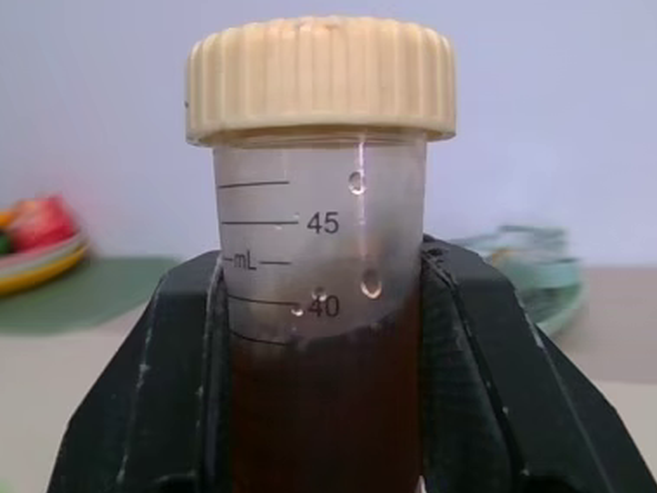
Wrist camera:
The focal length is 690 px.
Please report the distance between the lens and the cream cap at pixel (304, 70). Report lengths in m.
Depth: 0.073 m.
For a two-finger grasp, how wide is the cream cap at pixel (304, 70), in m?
I'd put it at 0.011 m.
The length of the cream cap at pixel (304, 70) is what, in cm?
around 3.1 cm
